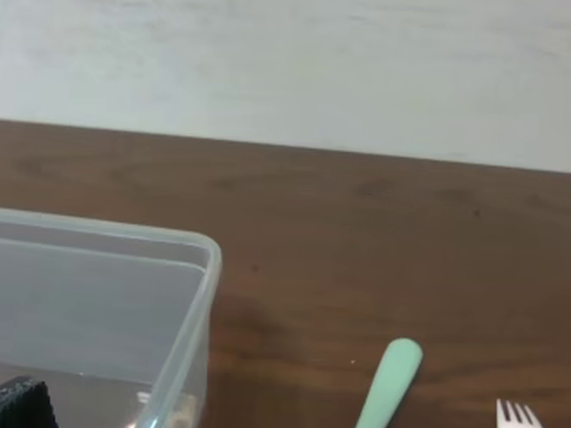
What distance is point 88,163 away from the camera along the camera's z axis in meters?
0.560

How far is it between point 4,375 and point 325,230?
10.08 inches

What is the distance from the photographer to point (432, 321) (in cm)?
37.4

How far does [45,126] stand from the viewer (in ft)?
2.075

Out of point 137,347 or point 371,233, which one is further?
point 371,233

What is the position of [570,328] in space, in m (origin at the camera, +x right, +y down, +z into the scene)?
(0.196, 0.079, 0.373)

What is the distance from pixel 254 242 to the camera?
0.451 meters

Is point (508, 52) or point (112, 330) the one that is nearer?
point (112, 330)

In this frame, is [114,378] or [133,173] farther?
[133,173]

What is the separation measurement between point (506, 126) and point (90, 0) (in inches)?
16.96

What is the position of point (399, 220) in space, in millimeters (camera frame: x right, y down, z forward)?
(101, 5, 490)

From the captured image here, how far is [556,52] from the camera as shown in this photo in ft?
1.702

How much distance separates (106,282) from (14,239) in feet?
0.169

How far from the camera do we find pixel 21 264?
0.301m

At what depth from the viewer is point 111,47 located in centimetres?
57.7

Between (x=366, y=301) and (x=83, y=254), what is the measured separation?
0.635 feet

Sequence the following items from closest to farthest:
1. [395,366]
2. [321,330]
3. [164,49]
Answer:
[395,366] < [321,330] < [164,49]

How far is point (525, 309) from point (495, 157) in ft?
0.769

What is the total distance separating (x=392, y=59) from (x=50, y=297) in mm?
382

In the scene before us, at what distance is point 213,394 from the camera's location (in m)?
0.316

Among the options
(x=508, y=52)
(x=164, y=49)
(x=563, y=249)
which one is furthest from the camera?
(x=164, y=49)

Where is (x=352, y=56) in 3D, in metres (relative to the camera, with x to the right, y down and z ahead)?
(0.066, -0.153, 0.544)

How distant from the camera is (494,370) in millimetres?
337
